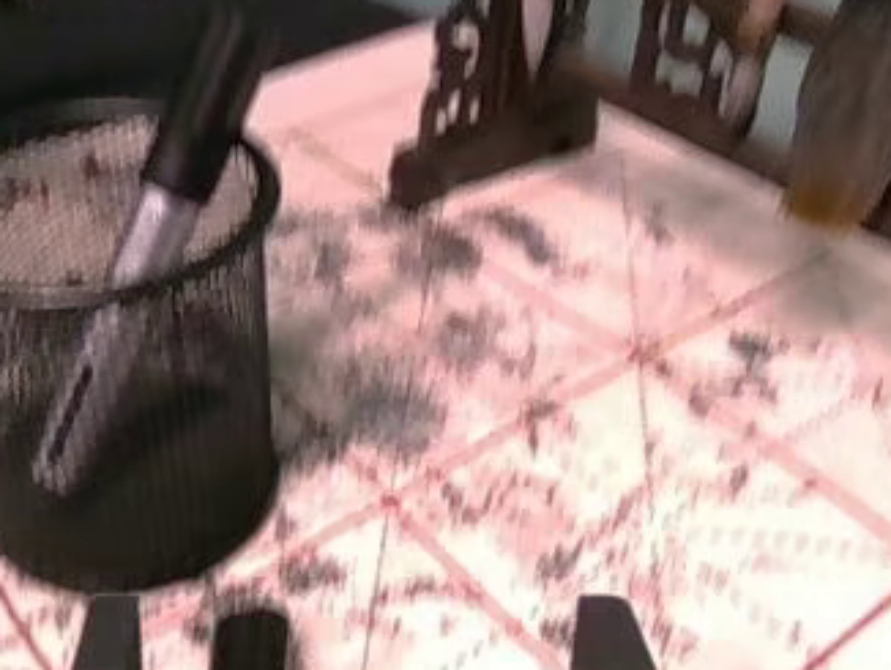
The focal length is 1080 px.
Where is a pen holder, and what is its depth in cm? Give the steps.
Location: (6, 222)
Edges: (84, 102), (84, 589)
Apparent span = 589 - 102 = 487 px
True span: about 12.5 cm
Distance = focal length * true span / apparent span = 1080 * 12.5 / 487 = 27.7 cm
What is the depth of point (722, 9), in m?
0.32
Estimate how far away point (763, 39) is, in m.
0.31
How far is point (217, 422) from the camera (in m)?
0.26
